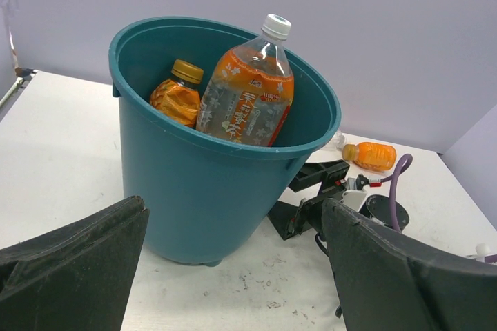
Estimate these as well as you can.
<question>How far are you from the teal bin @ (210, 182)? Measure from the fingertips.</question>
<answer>12.6 centimetres</answer>
